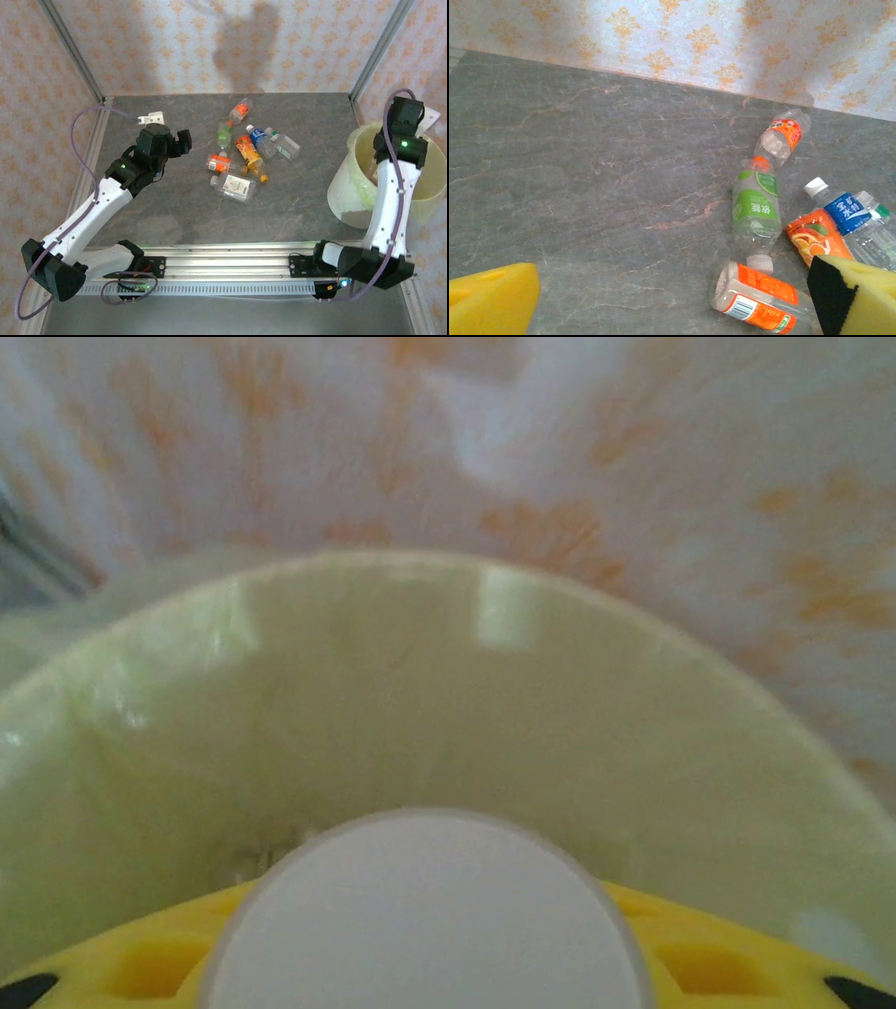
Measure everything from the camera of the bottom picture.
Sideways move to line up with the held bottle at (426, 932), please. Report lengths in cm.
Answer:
left: 0.1 cm
